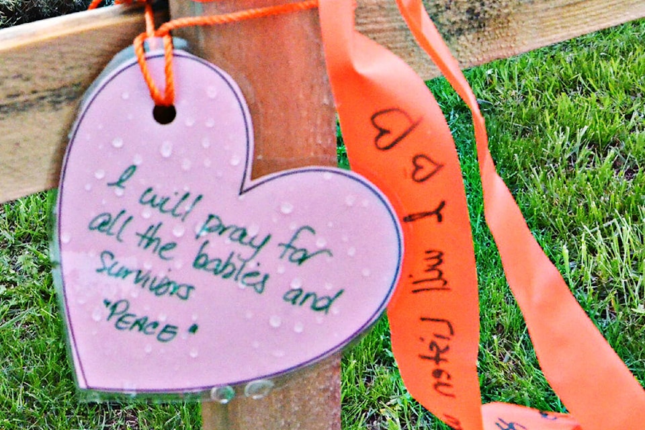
(1) Estimate the distance between the camera and the heart-shaped tag at pixel (x=207, y=242).
1: 14.1 cm
2: 19.7 cm
3: 27.6 cm
4: 10.0 cm
Solution: 3
(2) Need depth of the point at (x=357, y=323) from the camera.
1: 8.0 cm
2: 15.2 cm
3: 28.9 cm
Solution: 3
(3) Tell me the distance from the camera to the point at (x=154, y=279).
1: 294.6 cm
2: 134.1 cm
3: 61.1 cm
4: 27.8 cm
Solution: 4
(4) How far would I have to move to get from the point at (x=320, y=186) to the heart-shaped tag at pixel (x=207, y=242) in a straight line?
1: 1.9 cm
2: 6.3 cm
3: 3.4 cm
Solution: 3
(5) Tell me the distance between the point at (x=526, y=263) and the point at (x=154, y=279).
1: 11.2 cm
2: 21.8 cm
Solution: 1
(6) how far away is the point at (x=526, y=263) from the camera in this shot
1: 30.7 cm
2: 113.4 cm
3: 217.9 cm
4: 59.0 cm
Solution: 1
